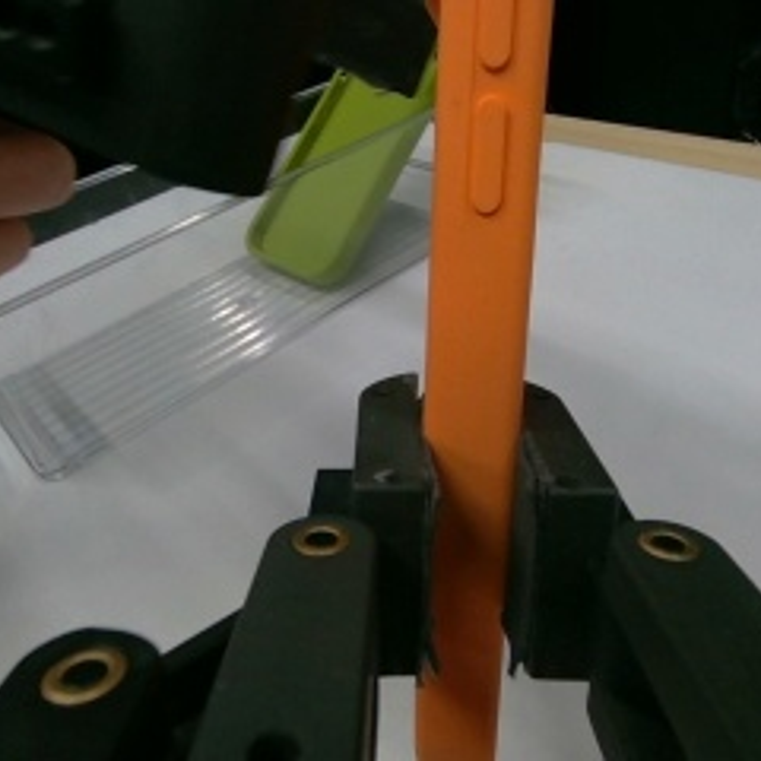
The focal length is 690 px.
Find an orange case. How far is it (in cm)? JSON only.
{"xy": [515, 39], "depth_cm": 7.3}
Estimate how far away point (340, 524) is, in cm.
7.1
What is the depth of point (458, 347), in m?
0.082
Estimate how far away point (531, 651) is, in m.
0.079
